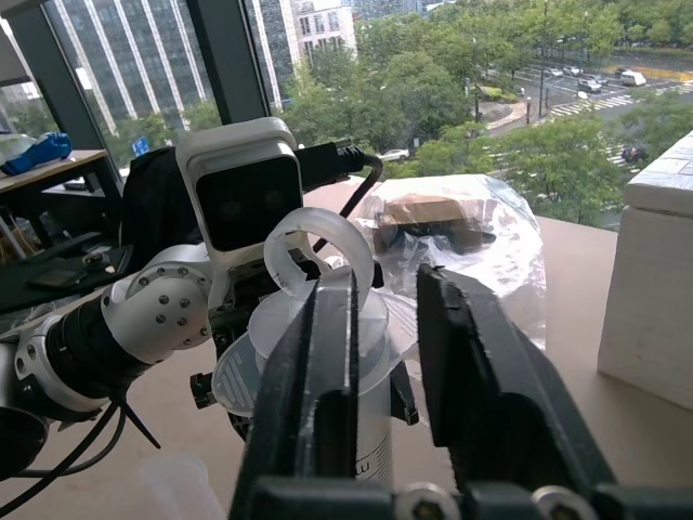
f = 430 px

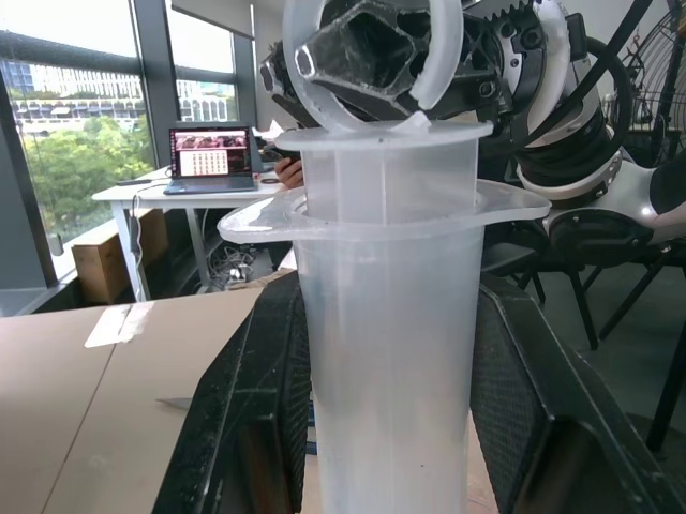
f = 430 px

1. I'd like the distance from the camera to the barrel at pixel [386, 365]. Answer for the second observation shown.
8.1 centimeters
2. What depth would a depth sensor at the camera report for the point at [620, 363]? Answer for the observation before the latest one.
33.7 centimeters
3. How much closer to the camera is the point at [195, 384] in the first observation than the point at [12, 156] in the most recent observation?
89.8 centimeters
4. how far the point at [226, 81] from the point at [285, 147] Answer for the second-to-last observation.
85.5 centimeters
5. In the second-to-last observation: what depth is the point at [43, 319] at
27.6 centimeters
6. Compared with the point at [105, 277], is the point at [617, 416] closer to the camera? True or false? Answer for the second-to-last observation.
true
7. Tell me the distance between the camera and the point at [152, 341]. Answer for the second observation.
46.7 centimeters
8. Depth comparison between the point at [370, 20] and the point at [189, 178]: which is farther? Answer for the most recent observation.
the point at [189, 178]
